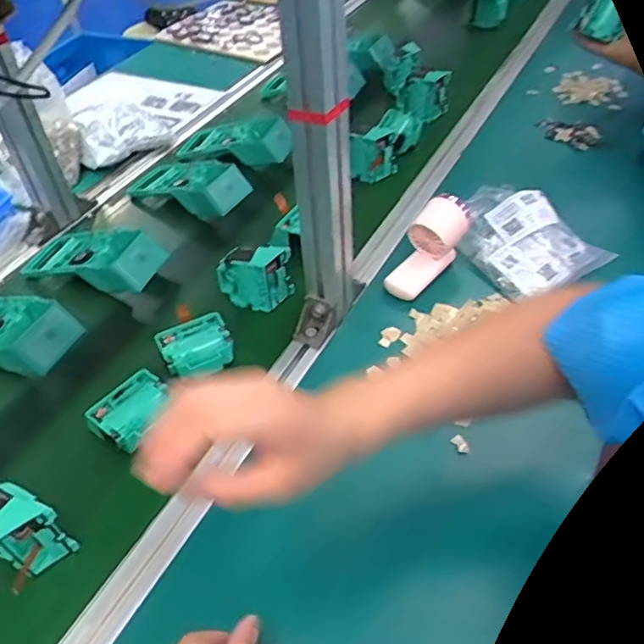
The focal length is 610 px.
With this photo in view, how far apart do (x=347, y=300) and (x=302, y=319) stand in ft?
0.185

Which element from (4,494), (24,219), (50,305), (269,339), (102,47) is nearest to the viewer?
(4,494)

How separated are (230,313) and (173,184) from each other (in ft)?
0.848

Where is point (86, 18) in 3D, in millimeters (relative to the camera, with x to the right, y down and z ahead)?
(-801, -1034, 2075)

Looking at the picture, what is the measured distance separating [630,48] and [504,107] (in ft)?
0.664

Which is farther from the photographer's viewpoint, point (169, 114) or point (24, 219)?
point (169, 114)

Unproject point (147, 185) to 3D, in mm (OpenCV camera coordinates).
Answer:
(-264, -205, 919)

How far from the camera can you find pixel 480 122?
1041 millimetres

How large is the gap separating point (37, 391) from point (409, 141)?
635mm

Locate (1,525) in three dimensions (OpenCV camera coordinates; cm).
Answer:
(-25.4, 16.1, 48.2)

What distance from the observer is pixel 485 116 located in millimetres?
1048

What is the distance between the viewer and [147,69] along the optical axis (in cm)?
142.0

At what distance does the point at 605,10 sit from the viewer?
901 mm

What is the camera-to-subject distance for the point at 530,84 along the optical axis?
1.073 meters

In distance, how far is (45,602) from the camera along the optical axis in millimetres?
544

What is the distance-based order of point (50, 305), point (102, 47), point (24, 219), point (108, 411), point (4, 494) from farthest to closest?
point (102, 47) > point (24, 219) > point (50, 305) > point (108, 411) > point (4, 494)

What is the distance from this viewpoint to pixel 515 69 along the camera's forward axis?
1127 millimetres

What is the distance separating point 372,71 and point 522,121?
10.75 inches

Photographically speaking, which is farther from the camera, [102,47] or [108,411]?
[102,47]

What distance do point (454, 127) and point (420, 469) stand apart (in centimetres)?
65.0

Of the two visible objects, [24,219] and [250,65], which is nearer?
[24,219]

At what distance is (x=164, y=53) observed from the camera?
1341 millimetres

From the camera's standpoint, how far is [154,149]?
3.227 ft
